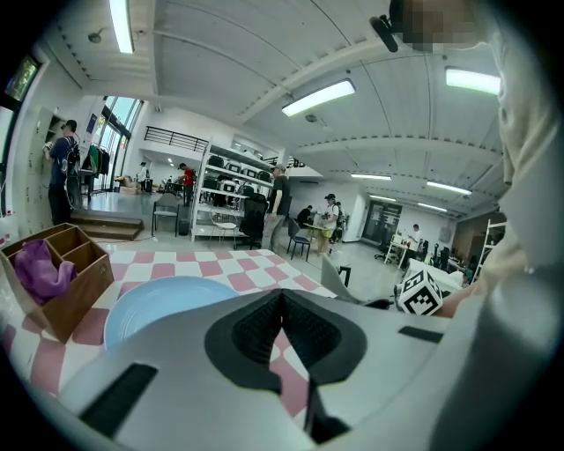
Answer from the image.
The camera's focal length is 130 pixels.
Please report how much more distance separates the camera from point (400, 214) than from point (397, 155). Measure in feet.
7.1

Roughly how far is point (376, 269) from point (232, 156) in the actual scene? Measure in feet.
15.3

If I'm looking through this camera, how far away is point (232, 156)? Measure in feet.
8.5

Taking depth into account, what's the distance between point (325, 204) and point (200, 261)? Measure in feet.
17.4

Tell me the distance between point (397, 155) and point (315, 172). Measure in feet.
9.9

